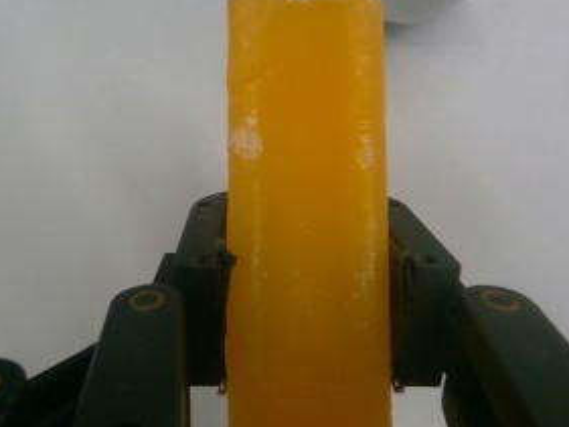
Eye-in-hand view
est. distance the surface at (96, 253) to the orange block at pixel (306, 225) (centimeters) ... 15.7
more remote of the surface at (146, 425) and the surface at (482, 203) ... surface at (482, 203)
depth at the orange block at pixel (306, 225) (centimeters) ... 8.3
